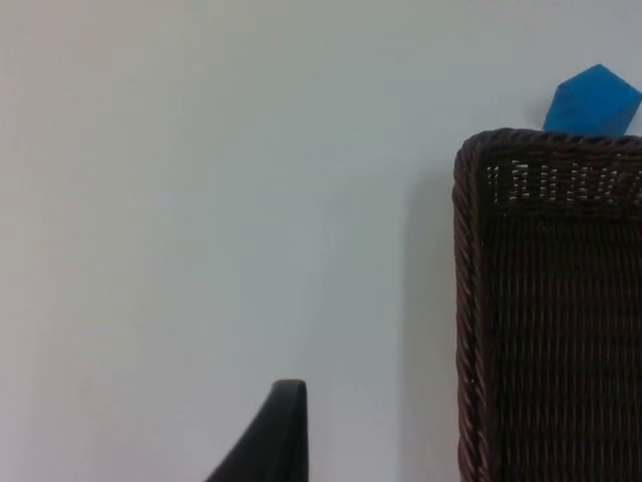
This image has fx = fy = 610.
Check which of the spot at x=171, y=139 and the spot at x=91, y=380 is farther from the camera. The spot at x=171, y=139.
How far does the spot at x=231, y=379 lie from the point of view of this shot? 420 mm.
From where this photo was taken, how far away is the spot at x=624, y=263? 458 mm.
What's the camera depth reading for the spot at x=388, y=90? 580 mm.
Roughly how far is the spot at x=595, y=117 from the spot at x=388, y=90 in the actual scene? 183 mm.
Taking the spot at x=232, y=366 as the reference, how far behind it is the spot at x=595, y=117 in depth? 67 mm.
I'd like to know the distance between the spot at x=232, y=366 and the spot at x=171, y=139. 228 mm.
